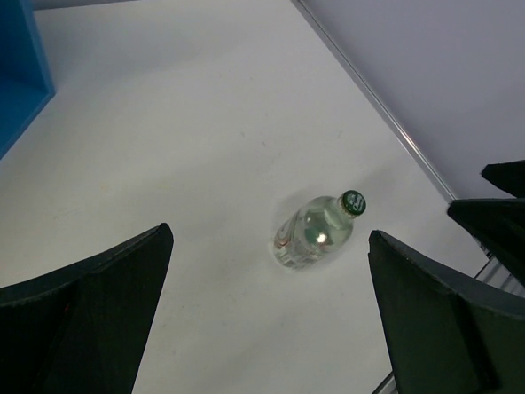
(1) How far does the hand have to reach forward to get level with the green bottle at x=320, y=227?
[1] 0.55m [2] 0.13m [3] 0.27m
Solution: 2
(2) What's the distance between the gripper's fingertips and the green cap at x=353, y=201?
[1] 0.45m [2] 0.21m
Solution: 2
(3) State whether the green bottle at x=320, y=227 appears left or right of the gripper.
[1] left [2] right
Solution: 2
